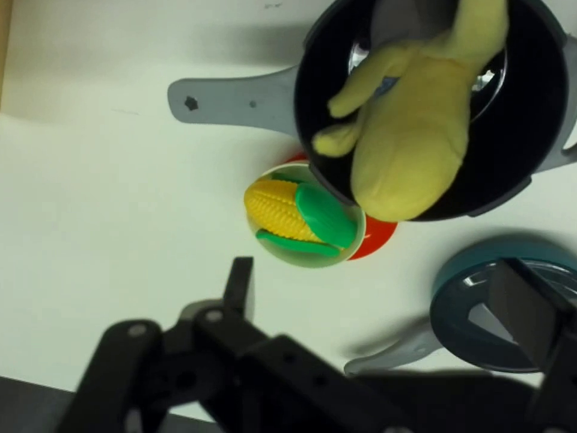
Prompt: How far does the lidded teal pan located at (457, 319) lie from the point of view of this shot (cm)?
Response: 31.9

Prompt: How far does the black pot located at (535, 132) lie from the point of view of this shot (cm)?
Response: 19.8

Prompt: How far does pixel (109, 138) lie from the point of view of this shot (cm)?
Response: 33.8

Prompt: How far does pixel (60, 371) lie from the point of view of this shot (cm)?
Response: 55.4

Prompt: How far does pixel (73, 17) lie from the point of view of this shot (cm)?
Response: 29.1

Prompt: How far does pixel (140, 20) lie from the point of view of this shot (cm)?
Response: 28.2

